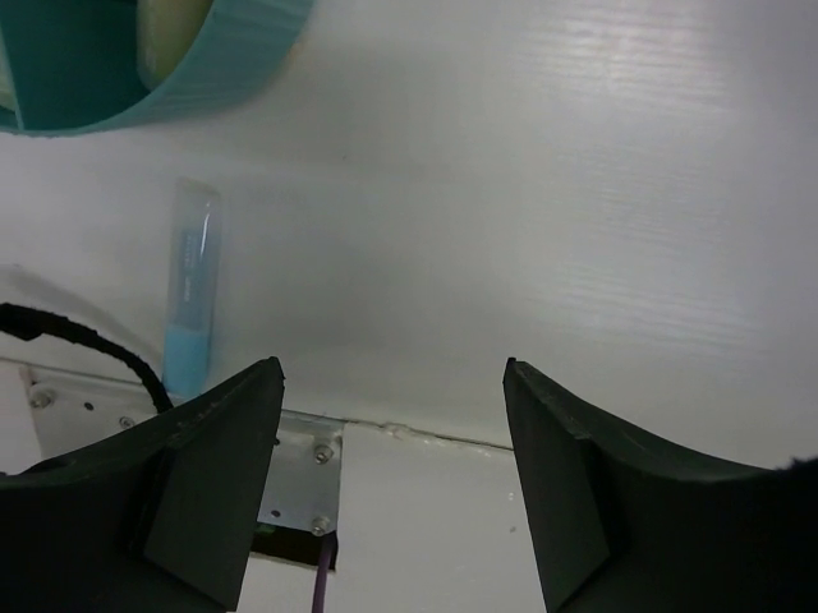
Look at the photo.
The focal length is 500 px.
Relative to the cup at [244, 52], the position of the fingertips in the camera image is lower.
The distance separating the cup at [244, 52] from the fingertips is 11.7cm.
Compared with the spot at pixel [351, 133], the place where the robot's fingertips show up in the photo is lower.
